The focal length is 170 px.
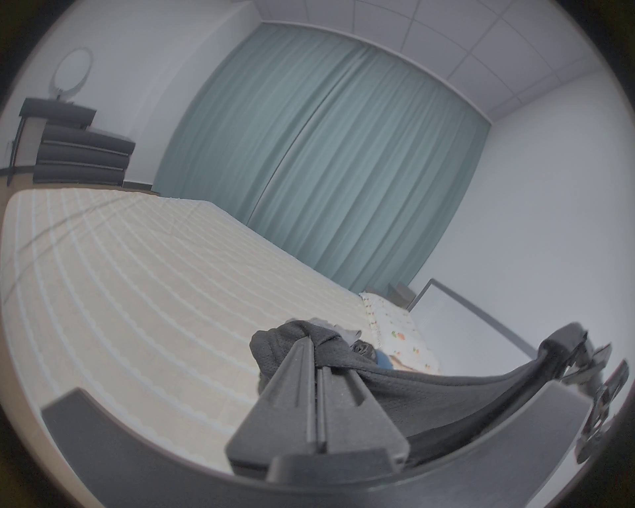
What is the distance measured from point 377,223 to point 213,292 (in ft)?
4.613

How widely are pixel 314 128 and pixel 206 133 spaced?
1227 millimetres

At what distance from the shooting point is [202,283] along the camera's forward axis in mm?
498

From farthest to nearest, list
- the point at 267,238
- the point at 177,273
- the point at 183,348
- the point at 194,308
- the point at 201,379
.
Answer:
the point at 267,238, the point at 177,273, the point at 194,308, the point at 183,348, the point at 201,379

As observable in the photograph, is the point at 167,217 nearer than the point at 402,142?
Yes

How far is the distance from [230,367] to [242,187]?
1.619 metres

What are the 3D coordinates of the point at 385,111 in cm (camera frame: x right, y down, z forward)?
(67.6, -138.2, 129.3)

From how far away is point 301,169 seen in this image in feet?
4.845

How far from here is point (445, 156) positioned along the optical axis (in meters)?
1.314

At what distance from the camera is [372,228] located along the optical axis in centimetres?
151.7

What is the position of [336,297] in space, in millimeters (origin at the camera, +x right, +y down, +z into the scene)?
(130, 277, 1059)

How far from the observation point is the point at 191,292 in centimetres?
43.5

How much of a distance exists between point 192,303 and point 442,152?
2.167m

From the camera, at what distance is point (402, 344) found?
2.386 ft

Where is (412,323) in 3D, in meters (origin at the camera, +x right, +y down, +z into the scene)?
(0.689, 0.501, 1.076)

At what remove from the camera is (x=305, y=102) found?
134.4cm

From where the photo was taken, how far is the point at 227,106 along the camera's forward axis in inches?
55.23

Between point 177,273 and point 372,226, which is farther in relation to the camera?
point 372,226

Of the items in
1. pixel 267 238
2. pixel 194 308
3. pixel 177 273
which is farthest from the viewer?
pixel 267 238

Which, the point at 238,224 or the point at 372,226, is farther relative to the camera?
the point at 372,226

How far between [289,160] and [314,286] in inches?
46.47

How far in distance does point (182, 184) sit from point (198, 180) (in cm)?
27.7

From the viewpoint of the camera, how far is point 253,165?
150.3cm
